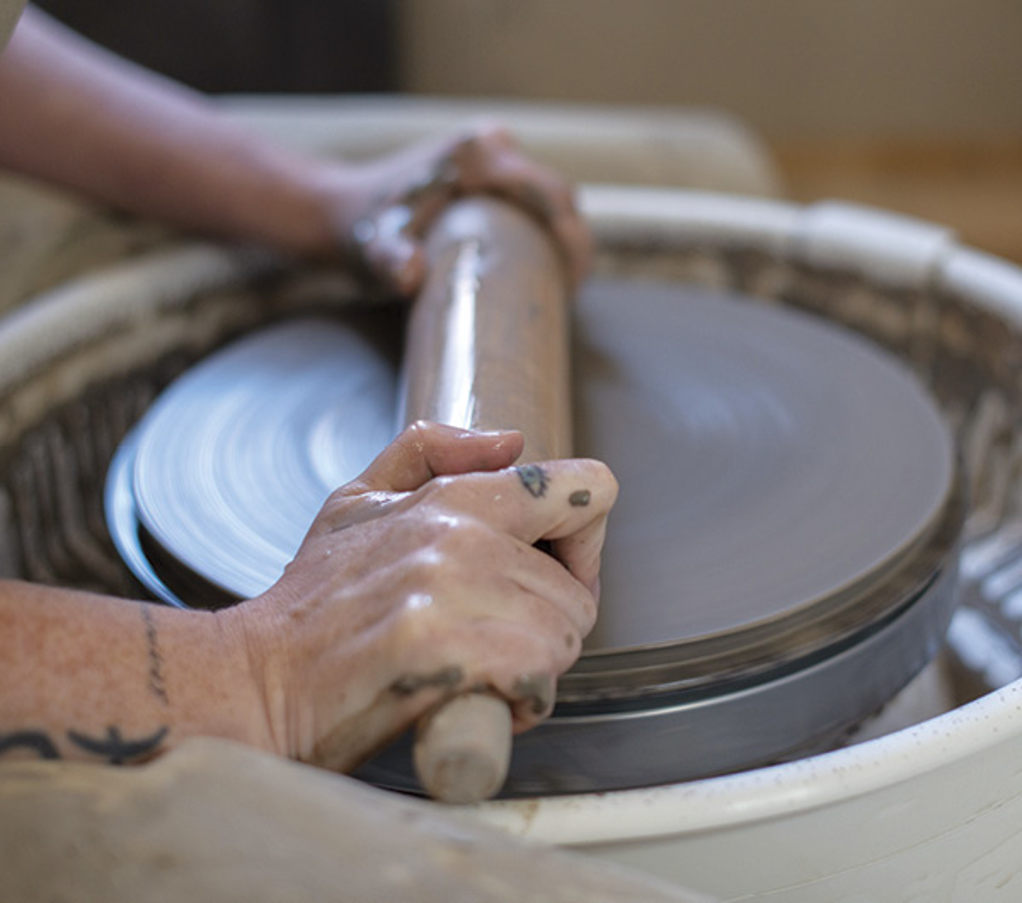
Pixel column 334, row 225 is more remote from the camera than pixel column 644, row 694 by 26.5 centimetres.
The clay-covered rolling pin located at column 484, row 387 is at a depth of 65.3 centimetres.
As far as I can tell, pixel column 467, row 264 is 75.9 centimetres from the camera.
